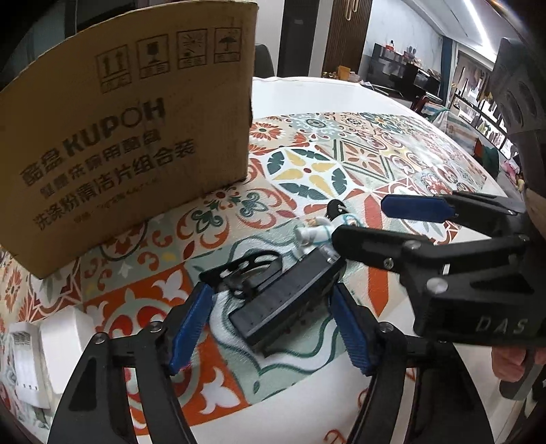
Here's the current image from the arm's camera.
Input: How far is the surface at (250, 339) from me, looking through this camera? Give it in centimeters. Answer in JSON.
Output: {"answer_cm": 8.6}
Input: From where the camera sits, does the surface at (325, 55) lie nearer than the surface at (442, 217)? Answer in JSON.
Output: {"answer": false}
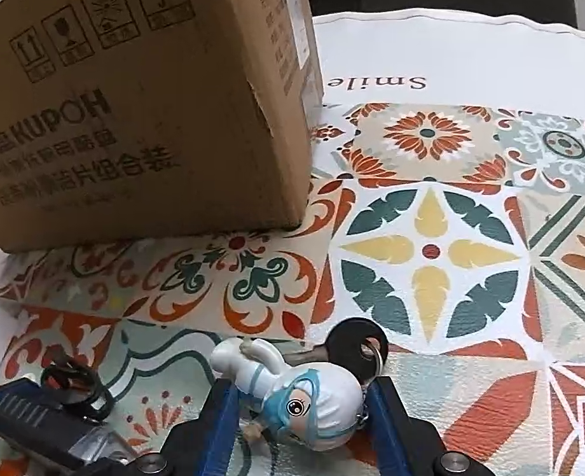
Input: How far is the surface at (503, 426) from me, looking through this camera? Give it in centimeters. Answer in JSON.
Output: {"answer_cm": 10.3}
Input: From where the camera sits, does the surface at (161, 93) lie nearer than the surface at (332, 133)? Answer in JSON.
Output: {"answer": true}
